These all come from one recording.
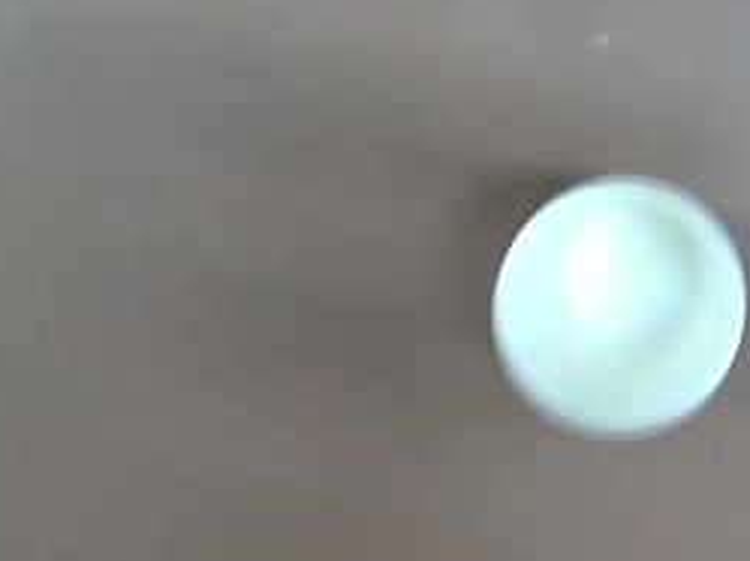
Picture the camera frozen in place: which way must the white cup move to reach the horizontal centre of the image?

Left.

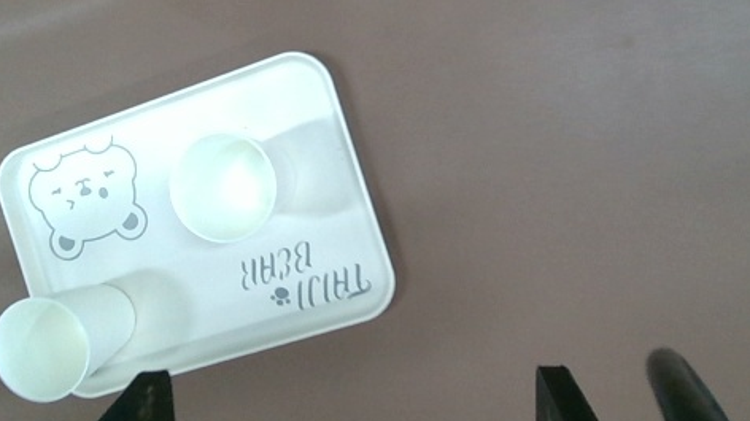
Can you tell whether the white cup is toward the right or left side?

Left.

